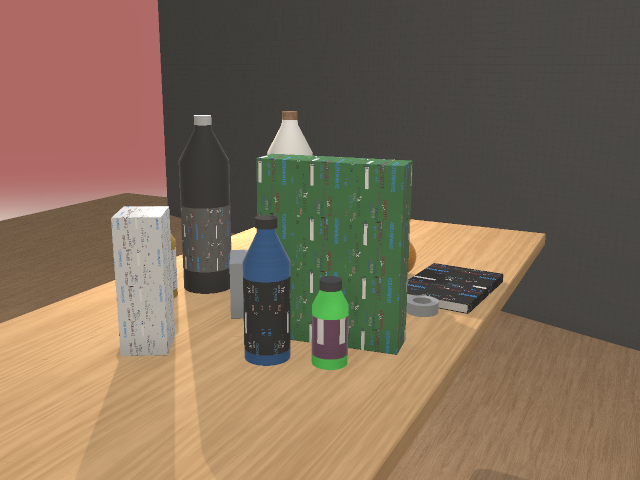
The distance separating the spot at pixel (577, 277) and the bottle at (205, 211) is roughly 2.7 metres.
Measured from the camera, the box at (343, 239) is 0.9 metres away.
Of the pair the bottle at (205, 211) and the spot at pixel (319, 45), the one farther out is the spot at pixel (319, 45).
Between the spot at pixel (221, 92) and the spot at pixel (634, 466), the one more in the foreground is the spot at pixel (634, 466).
